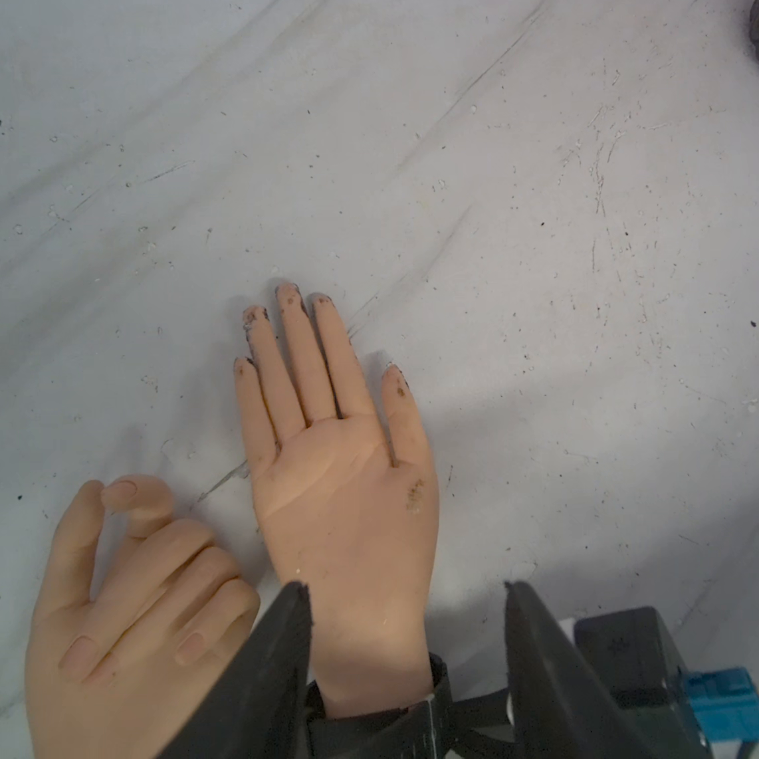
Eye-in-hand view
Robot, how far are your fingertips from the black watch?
11.6 cm
